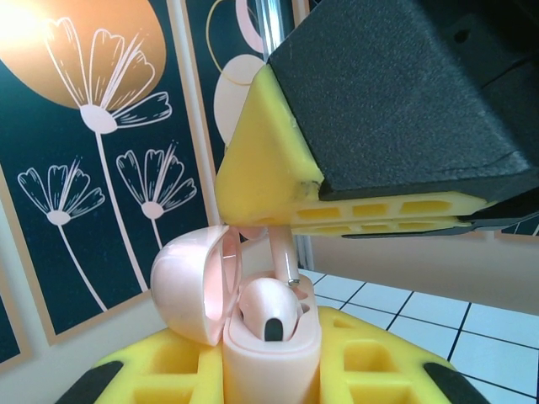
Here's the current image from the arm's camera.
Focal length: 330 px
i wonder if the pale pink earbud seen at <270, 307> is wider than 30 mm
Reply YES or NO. NO
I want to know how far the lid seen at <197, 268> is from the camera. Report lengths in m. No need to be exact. 0.08 m or so.
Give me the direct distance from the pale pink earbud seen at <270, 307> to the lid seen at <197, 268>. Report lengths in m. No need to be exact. Roughly 0.02 m in a straight line.
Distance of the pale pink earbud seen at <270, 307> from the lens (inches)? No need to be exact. 3 in or so.
